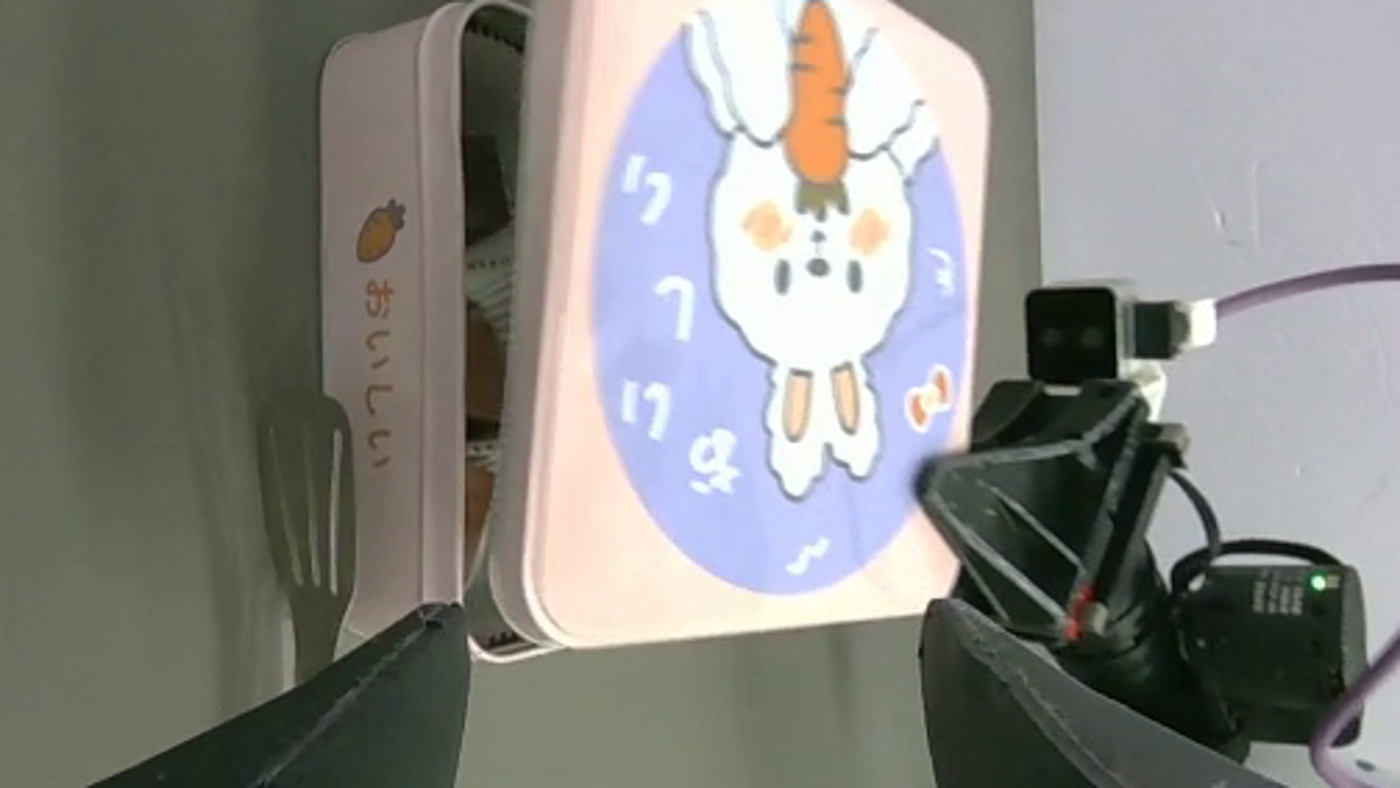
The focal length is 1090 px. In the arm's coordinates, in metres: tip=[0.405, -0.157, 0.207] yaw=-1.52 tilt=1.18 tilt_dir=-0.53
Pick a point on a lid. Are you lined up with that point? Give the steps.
Lid: pixel (755, 140)
Spot straight below the gripper: (76, 574)
Error right in the picture ≈ 0.112 m
Error up in the picture ≈ 0.109 m
Picture right, in the arm's axes = (cos(yaw), sin(yaw)) = (cos(-1.52), sin(-1.52)) = (0.051, -0.999)
Picture up, in the arm's axes = (-sin(yaw), cos(yaw)) = (0.999, 0.051)
Move = error right * picture right + error up * picture up = 0.112 * (0.051, -0.999) + 0.109 * (0.999, 0.051) = (0.115, -0.106) m
Target = tip + move = (0.405, -0.157) + (0.115, -0.106) = (0.520, -0.263) m
Length of the move = sqrt(0.115^2 + (-0.106)^2) = 0.156 m
Lined up (within 0.02 m)? 0.156 >= 0.02, so no
